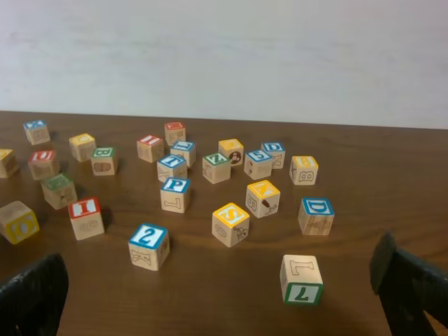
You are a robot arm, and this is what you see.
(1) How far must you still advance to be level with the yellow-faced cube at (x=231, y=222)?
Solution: 0.185 m
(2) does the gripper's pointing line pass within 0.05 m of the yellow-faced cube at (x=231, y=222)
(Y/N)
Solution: N
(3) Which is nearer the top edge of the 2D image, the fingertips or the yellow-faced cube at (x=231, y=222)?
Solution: the yellow-faced cube at (x=231, y=222)
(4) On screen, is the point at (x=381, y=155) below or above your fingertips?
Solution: above
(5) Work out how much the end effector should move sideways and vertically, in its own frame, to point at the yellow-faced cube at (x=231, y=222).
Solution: right by 0.014 m and down by 0.108 m
